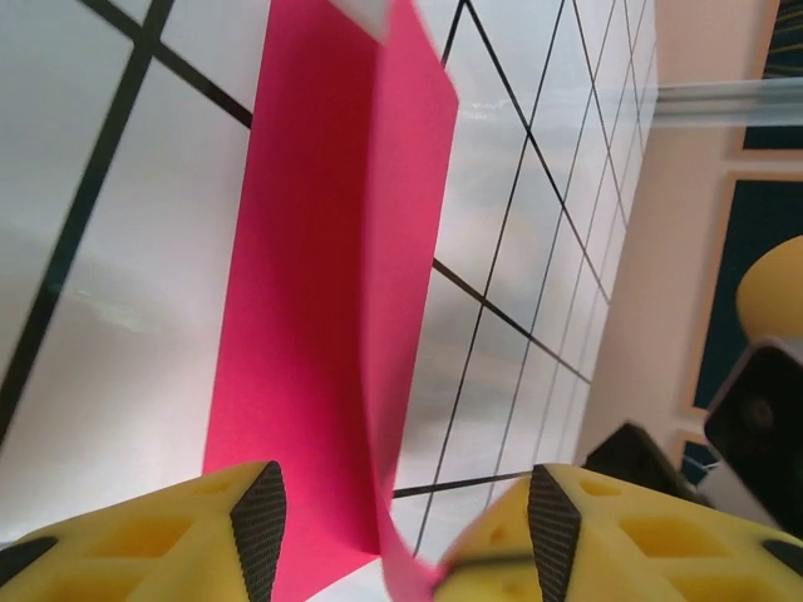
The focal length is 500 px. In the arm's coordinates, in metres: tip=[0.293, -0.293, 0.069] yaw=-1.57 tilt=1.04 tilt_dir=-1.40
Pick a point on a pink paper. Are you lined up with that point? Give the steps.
Pink paper: pixel (355, 113)
Where the gripper would land if lowered straight down: (203, 403)
Gap right in the picture ≈ 0.064 m
Gap up in the picture ≈ 0.070 m
Picture right, in the arm's axes = (cos(yaw), sin(yaw)) = (cos(-1.57), sin(-1.57)) = (0.001, -1.000)
Picture up, in the arm's axes = (-sin(yaw), cos(yaw)) = (1.000, 0.001)
Move = gap right × picture right + gap up × picture up = 0.064 × (0.001, -1.000) + 0.070 × (1.000, 0.001) = (0.070, -0.064) m
Target = tip + move = (0.293, -0.293) + (0.070, -0.064) = (0.363, -0.357) m
Length of the move = √(0.070² + (-0.064)²) = 0.095 m
Lined up (within 0.02 m)? 0.095 ≥ 0.02, so no
